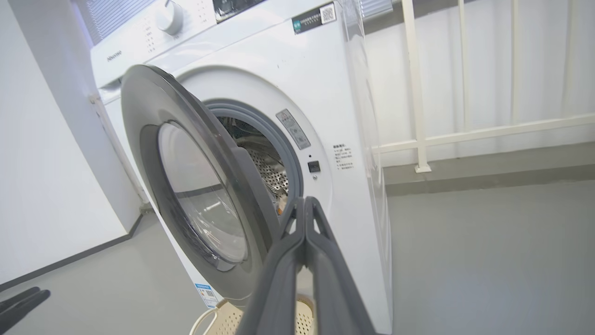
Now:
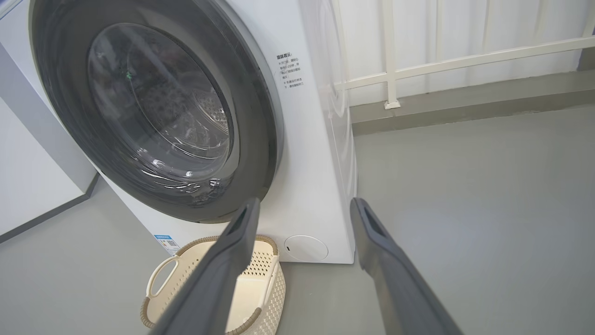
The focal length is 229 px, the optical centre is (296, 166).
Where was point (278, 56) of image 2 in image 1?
[334, 146]
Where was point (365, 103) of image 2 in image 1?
[396, 166]
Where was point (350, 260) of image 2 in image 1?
[390, 330]
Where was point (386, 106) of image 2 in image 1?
[416, 169]
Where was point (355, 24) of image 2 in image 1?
[386, 98]
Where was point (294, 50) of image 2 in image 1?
[348, 141]
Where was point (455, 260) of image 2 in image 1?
out of view
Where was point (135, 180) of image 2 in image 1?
[195, 233]
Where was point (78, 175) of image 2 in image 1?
[125, 216]
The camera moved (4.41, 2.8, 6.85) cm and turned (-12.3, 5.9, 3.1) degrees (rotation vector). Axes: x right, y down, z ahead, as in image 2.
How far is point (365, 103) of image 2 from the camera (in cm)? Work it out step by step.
Match in image 1: (396, 166)
Lens distortion: small
Corrected for the turn = (396, 166) rotated by (12.3, -5.9, -3.1) degrees = (370, 112)
Disparity in y = 112 - 103 = 9 px, too small to triangulate
Depth by eye ~ 115.6 cm
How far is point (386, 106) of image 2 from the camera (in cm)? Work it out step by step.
Match in image 1: (416, 169)
Lens distortion: small
Corrected for the turn = (416, 169) rotated by (12.3, -5.9, -3.1) degrees = (388, 114)
Disparity in y = 114 - 106 = 8 px, too small to triangulate
Depth by eye ~ 109.7 cm
